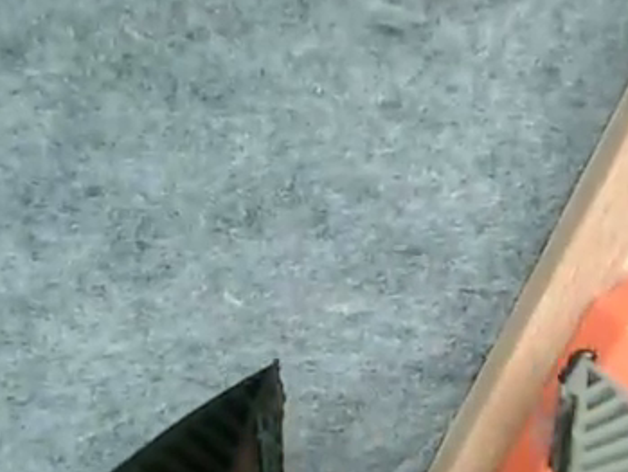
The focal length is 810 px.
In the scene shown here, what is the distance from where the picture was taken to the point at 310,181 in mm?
136

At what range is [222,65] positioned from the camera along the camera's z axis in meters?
0.131

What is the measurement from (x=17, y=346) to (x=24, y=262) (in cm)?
1.7

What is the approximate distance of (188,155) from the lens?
135 mm

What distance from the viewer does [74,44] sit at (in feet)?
0.427

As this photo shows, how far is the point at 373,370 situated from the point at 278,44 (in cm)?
6.0

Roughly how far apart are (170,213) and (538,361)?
0.222ft

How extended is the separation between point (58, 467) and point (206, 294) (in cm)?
4.7

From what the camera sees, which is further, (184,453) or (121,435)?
(121,435)

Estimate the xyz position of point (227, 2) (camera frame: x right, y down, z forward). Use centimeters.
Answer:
(-1.3, -3.6, 12.8)

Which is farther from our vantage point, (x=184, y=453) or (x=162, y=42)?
(x=162, y=42)

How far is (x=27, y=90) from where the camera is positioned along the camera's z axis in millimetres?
132

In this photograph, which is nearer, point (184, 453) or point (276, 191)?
point (184, 453)

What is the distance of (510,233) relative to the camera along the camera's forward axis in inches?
5.45

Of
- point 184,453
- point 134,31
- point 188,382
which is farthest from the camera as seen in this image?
point 188,382

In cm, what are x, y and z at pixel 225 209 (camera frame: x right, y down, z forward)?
(-1.5, -0.4, 13.8)

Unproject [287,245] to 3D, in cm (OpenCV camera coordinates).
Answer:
(-0.5, 0.2, 14.0)

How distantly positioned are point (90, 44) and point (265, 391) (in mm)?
61

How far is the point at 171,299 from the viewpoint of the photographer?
0.144 m

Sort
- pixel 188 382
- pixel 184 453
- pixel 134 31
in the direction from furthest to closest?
pixel 188 382
pixel 134 31
pixel 184 453

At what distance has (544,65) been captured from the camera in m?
0.129

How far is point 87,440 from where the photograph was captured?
0.506ft

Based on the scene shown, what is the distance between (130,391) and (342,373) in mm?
40
